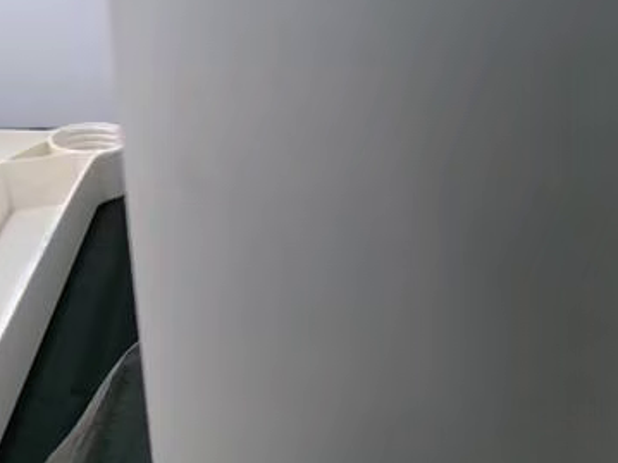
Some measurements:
- For the log: distance between the spot at pixel (107, 131) and the spot at pixel (252, 231), in mm?
- Around 482 millimetres, point to point.
- The spot at pixel (594, 6) and the spot at pixel (64, 234): which is further from the camera?
- The spot at pixel (64, 234) is the more distant one.
- Length of the straight line joining the spot at pixel (594, 6) and the spot at pixel (64, 234), in mm?
- approx 395 millimetres
